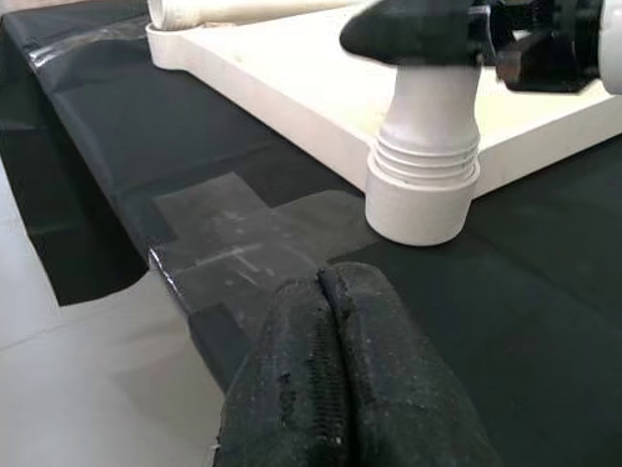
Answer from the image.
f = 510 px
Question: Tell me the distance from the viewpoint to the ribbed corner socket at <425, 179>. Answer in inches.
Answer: 9.1in

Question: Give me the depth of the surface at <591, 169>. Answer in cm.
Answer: 31.6cm

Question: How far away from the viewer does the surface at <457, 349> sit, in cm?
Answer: 20.7cm

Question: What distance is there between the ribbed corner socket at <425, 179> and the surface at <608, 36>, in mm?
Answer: 93mm

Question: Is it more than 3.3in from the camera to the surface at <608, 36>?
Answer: yes

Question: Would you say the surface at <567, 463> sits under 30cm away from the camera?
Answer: yes

